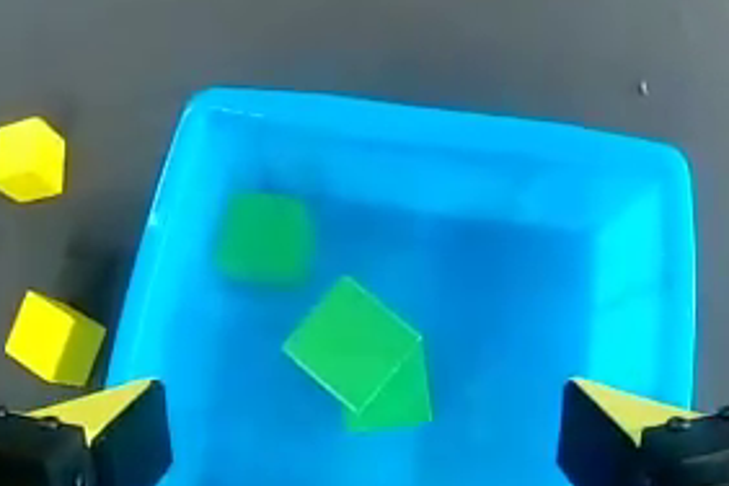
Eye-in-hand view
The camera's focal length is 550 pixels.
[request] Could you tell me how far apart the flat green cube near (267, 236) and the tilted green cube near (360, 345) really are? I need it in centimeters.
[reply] about 7.4cm
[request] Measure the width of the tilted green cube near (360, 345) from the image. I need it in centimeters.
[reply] about 3.0cm
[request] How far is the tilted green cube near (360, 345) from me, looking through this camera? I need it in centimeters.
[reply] about 14.9cm
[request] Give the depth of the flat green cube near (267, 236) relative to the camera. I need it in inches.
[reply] about 8.1in
